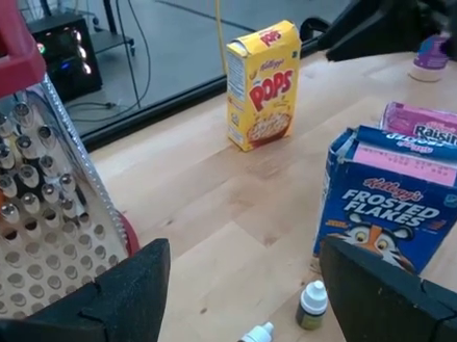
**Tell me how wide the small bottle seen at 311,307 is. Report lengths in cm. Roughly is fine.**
2 cm

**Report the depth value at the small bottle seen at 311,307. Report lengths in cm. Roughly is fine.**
23 cm

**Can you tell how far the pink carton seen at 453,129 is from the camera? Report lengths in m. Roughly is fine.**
0.22 m

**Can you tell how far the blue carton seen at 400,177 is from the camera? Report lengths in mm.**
190 mm

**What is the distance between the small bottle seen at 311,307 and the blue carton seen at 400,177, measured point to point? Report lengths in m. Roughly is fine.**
0.10 m

